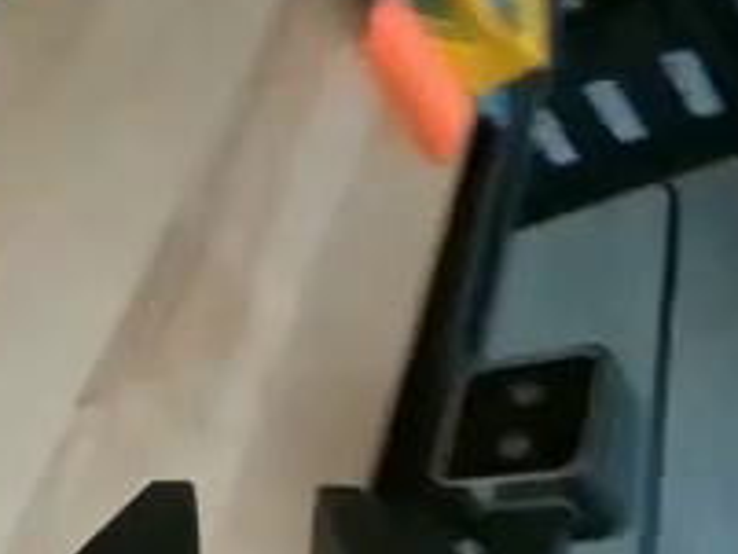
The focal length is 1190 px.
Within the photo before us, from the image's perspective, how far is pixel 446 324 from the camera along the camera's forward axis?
0.376m

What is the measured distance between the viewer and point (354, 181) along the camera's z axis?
363mm

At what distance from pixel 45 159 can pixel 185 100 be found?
57 mm

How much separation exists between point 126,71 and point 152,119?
0.013 metres

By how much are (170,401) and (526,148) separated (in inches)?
8.96

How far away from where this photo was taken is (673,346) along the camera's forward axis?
3022 millimetres

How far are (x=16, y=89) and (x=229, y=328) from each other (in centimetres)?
7.9

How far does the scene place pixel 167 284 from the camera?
11.00 inches

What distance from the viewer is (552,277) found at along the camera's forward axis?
2.576 m

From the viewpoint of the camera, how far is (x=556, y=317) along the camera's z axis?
8.321 feet

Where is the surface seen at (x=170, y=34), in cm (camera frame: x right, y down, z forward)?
(-5.2, -6.3, 30.8)

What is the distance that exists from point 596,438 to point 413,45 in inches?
5.77

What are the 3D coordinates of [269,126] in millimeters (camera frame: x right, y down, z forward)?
(-29, -42, 333)

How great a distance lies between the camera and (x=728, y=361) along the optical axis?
330.6 cm

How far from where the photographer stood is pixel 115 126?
0.918 ft

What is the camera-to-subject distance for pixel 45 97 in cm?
26.2

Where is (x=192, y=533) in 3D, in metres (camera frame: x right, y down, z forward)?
(-0.014, 0.020, 0.092)
